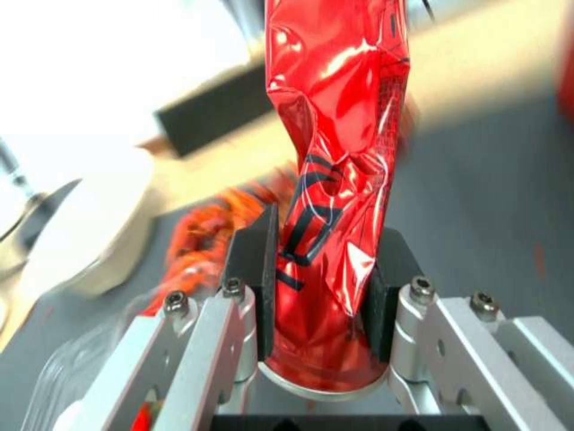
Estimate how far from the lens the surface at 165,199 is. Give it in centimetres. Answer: Approximately 42.1cm.
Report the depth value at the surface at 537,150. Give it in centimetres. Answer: Maybe 21.9cm.
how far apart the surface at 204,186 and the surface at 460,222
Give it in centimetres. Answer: I'd say 30.7cm.
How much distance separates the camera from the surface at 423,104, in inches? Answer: Looks like 11.9in.
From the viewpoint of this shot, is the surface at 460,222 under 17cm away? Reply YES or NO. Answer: NO.
